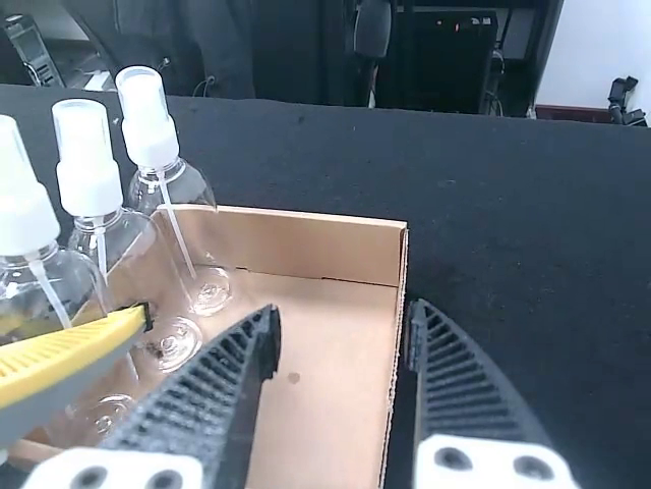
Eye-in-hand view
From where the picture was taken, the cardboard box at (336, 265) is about 272 millimeters away.
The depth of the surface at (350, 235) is 252 millimeters.
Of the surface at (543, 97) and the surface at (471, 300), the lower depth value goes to the surface at (471, 300).
